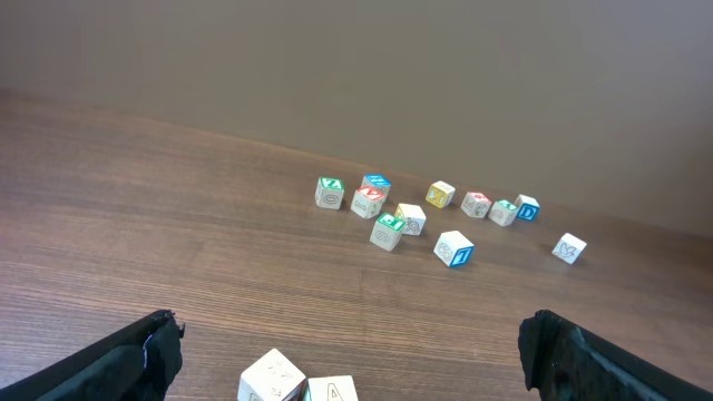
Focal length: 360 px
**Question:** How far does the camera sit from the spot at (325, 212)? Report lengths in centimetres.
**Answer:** About 45.8 centimetres

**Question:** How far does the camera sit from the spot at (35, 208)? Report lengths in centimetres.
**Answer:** About 33.7 centimetres

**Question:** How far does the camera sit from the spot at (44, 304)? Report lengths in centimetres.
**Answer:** About 25.9 centimetres

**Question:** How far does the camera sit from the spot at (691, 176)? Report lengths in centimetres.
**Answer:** About 68.5 centimetres

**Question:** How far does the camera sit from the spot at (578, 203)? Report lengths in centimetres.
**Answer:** About 69.6 centimetres

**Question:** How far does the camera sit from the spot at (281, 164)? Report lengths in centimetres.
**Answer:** About 54.0 centimetres

